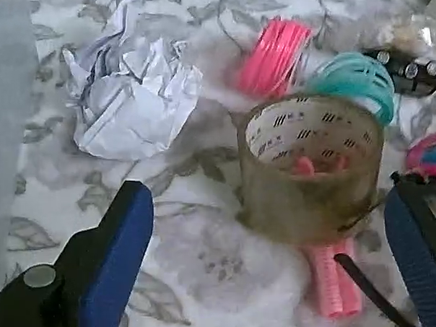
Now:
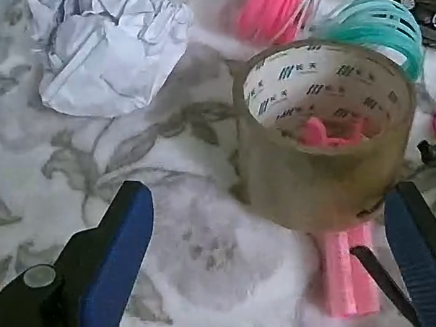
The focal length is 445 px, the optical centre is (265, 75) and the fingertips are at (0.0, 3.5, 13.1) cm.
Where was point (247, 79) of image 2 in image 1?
[248, 126]
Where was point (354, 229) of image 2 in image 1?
[338, 244]
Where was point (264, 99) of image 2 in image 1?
[262, 143]
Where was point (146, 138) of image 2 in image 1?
[165, 177]
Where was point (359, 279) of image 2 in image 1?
[344, 285]
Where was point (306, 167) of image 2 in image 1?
[298, 195]
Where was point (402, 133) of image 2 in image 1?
[374, 166]
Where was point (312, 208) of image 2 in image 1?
[304, 229]
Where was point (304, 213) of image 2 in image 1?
[298, 233]
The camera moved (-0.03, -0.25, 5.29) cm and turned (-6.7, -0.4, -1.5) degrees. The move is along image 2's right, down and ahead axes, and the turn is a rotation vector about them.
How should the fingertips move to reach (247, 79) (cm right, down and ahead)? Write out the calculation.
In image 1: (248, 126)
Lens distortion: small
Corrected for the turn = (248, 126) rotated by (6.7, 0.4, 1.5) degrees = (251, 73)
Disparity in y = 73 - 79 = -6 px, too small to triangulate
Depth by eye ≈ 20.8 cm
Right of the camera = (x - centre x) * depth / focal length = (247 - 265) * 20.8 / 445 = -0.8 cm
Down from the camera = (y - centre y) * depth / focal length = (79 - 75) * 20.8 / 445 = 0.2 cm
From the fingertips = (right, down, depth) - fingertips = (-0.8, 0.2, 20.8) - (0.0, 3.5, 13.1) = (-0.8, -3.3, 7.7) cm
Would closing now pinch that exact spot? no
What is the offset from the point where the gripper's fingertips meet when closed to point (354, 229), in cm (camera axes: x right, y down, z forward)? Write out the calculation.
In image 1: (338, 244)
Lens distortion: too large to triangulate
Depth by eye ≈ 19.9 cm
Right of the camera ≈ 4.2 cm
Down from the camera ≈ 7.3 cm
From the fingertips = (right, down, depth) - fingertips = (4.2, 7.3, 19.9) - (0.0, 3.5, 13.1) = (4.2, 3.8, 6.8) cm
Would closing now pinch that exact spot? no
